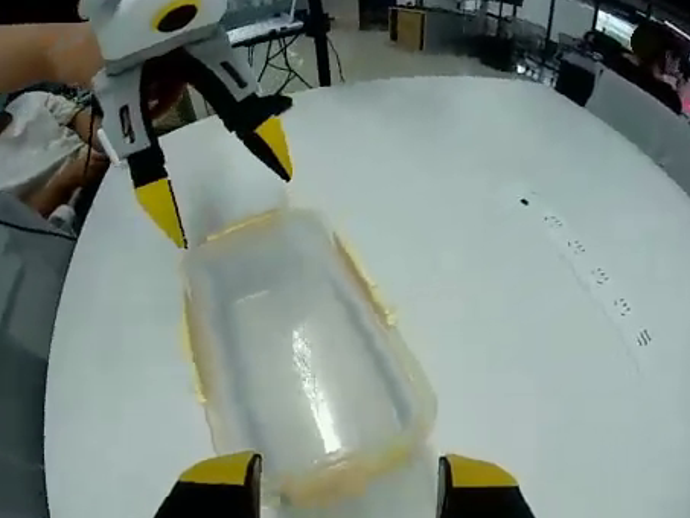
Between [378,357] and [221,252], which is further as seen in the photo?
[221,252]

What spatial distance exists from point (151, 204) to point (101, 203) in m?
0.401

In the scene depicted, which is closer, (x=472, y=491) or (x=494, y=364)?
(x=472, y=491)

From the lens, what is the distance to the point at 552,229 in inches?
12.25

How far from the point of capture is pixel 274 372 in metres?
0.225

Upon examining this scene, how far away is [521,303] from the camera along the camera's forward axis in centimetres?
24.9

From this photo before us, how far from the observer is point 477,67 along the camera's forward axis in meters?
3.213

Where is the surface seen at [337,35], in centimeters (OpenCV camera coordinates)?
(-11.9, -381.0, 447.3)

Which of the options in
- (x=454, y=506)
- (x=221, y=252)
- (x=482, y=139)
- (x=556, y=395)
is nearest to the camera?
(x=454, y=506)

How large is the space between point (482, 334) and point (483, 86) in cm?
68.9

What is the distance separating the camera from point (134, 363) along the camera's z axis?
0.764ft

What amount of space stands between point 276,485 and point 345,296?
158 mm

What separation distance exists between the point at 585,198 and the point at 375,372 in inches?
15.11

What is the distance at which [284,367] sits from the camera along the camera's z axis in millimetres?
227

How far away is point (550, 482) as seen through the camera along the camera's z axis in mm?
148

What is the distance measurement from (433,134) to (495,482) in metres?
0.475

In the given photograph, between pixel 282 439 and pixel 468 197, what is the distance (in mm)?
312

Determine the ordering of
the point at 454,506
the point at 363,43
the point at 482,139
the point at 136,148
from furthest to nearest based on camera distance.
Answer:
the point at 363,43 → the point at 482,139 → the point at 136,148 → the point at 454,506

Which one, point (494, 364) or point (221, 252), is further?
point (221, 252)

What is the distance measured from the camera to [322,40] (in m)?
0.765

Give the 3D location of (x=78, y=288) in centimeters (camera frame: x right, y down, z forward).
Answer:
(-33.8, 2.4, 30.3)

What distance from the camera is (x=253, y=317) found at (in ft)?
0.849

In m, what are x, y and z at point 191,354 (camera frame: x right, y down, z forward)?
(-0.129, 0.076, 0.237)
